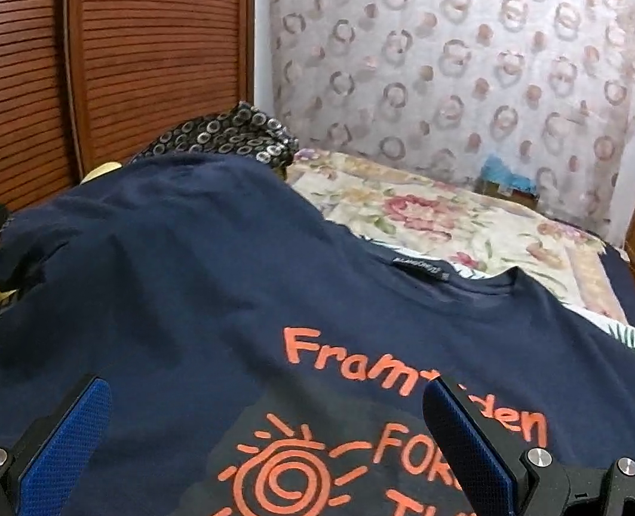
Along the optical axis, the surface at (x=515, y=407) is offset behind the surface at (x=522, y=509) by 15.3 cm.
Along the camera's viewing axis, the surface at (x=86, y=338) is 21.6 cm out.
Checking the surface at (x=360, y=421) against the surface at (x=125, y=132), the farther from the camera turns out to be the surface at (x=125, y=132).
The surface at (x=568, y=150) lies at roughly 161.1 cm from the camera.
Straight-line distance, the surface at (x=360, y=421) to the surface at (x=568, y=150): 207.9 cm.
